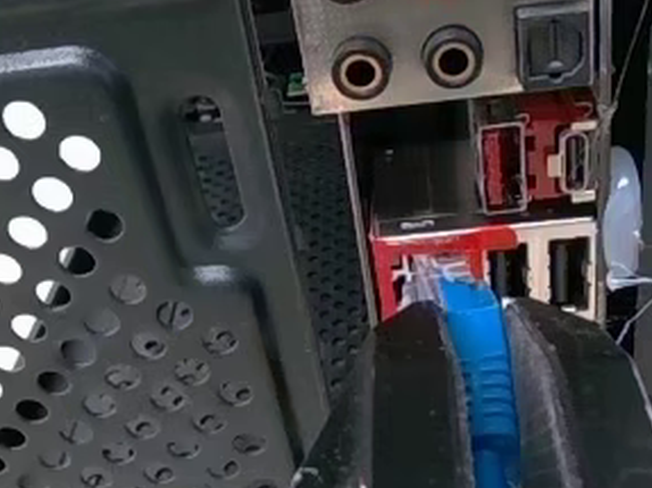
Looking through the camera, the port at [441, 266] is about 124 mm away.
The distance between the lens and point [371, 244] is 124 mm.
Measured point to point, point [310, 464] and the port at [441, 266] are 55 mm apart.
